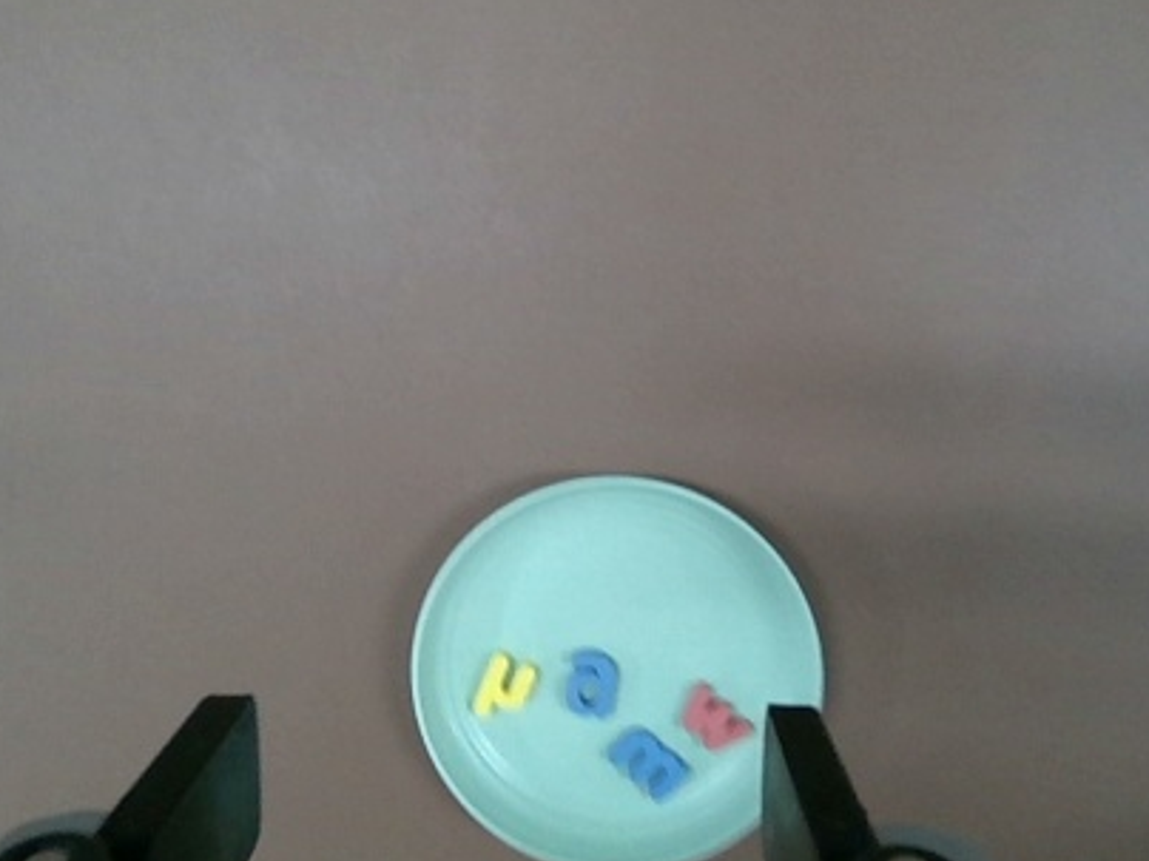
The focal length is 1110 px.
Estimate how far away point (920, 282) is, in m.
0.543
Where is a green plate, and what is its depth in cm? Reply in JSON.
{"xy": [601, 564], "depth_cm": 55.3}
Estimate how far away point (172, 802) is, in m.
0.123
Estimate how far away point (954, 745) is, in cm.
56.1
